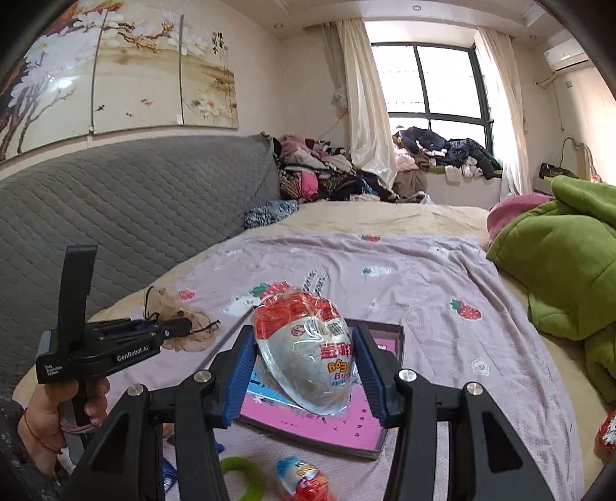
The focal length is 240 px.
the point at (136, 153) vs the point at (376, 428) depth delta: 18 inches.
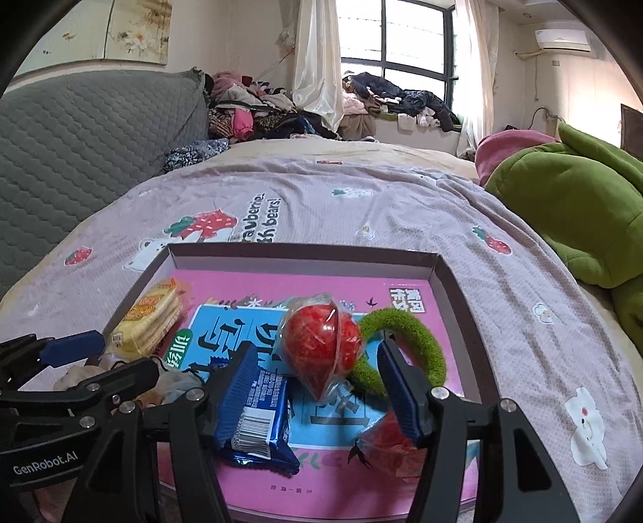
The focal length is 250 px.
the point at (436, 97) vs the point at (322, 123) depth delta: 12 inches.
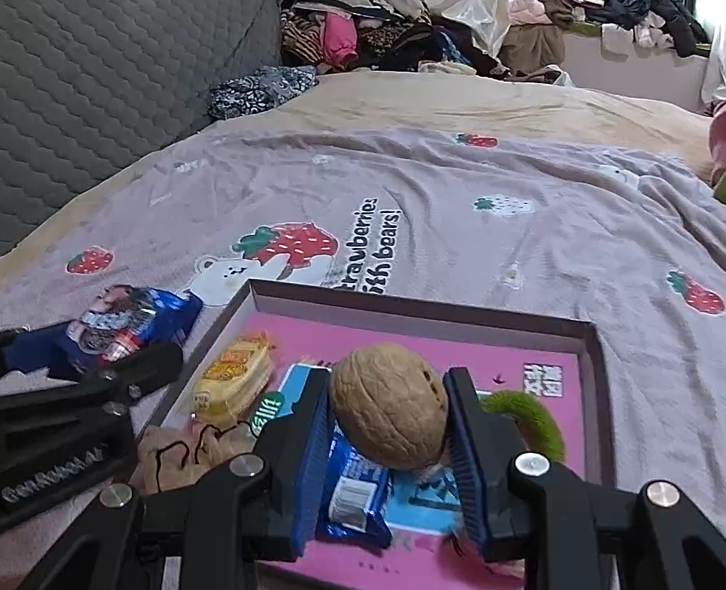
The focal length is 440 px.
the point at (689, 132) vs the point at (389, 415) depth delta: 30 inches.
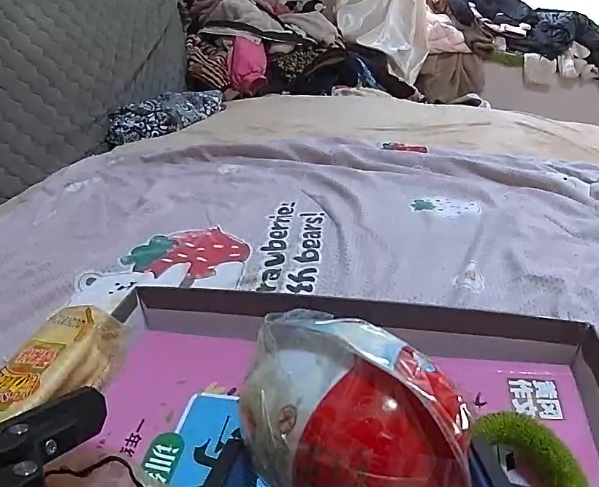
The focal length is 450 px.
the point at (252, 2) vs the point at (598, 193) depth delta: 44 inches.
